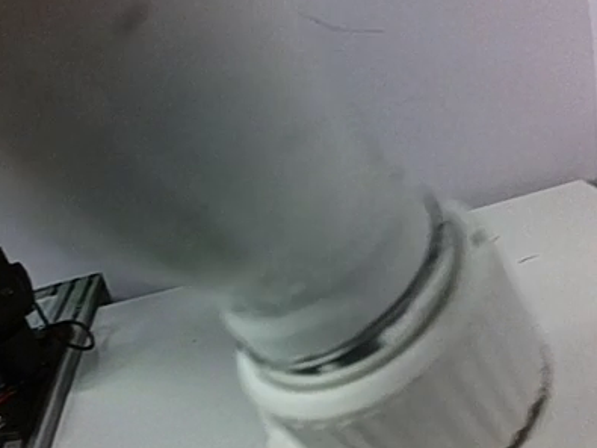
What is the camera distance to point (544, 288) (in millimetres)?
488

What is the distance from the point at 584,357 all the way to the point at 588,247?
19.2cm

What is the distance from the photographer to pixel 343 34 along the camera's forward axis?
1.988 feet

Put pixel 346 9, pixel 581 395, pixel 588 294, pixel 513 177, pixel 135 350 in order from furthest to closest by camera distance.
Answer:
pixel 513 177, pixel 346 9, pixel 135 350, pixel 588 294, pixel 581 395

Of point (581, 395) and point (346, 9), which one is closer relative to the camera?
point (581, 395)

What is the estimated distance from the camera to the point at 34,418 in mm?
440

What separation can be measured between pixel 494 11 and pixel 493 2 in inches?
0.49

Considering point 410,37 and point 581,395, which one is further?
point 410,37

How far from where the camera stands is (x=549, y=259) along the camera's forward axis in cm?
53.2

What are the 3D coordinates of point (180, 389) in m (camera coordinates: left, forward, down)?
(0.113, 0.473, 0.158)

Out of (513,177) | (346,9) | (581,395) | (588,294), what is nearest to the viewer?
(581,395)

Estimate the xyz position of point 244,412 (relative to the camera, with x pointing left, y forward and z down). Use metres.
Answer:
(0.046, 0.426, 0.161)

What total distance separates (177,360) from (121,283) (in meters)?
0.21

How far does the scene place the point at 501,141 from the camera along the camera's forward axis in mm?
676

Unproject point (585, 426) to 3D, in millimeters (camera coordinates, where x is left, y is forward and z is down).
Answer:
(-212, 324, 146)

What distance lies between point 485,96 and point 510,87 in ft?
0.13

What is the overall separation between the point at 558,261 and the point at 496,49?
0.29 meters

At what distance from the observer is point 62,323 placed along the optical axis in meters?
0.59

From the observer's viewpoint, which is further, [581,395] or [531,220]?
[531,220]

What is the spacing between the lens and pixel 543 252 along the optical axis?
54.9 centimetres

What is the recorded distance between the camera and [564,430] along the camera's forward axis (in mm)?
326

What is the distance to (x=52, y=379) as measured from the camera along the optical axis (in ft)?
1.64

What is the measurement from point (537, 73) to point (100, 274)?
0.67 m
